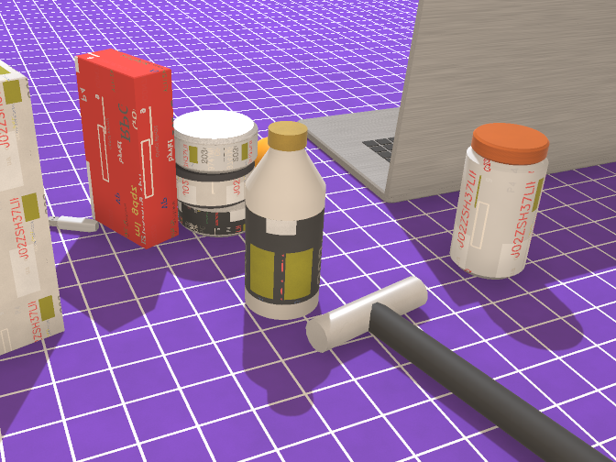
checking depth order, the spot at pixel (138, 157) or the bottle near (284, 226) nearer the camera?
the bottle near (284, 226)
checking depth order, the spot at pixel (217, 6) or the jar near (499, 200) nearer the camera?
the jar near (499, 200)
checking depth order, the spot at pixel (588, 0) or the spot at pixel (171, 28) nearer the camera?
the spot at pixel (588, 0)
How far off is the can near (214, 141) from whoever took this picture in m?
0.649 meters
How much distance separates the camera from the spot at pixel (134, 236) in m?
0.682 meters
